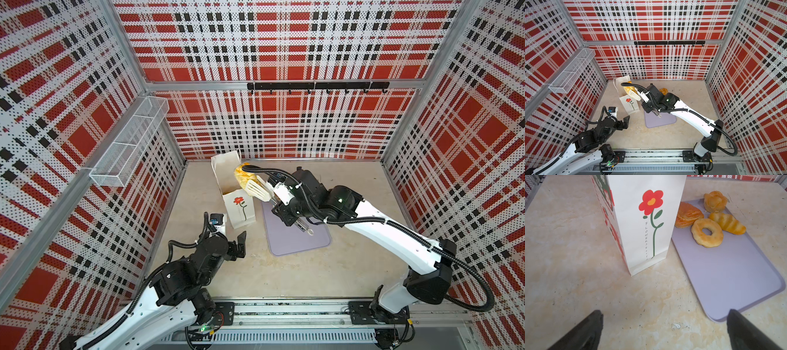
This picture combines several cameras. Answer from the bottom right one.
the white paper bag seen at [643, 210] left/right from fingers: 2.9 centimeters to the left.
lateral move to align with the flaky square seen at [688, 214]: 8.1 centimeters to the right.
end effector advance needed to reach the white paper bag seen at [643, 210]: 12.5 centimeters.
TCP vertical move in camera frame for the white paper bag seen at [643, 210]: Up.
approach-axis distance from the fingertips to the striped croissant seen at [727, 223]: 35.5 centimeters.
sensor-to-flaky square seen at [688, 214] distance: 41.7 centimeters.
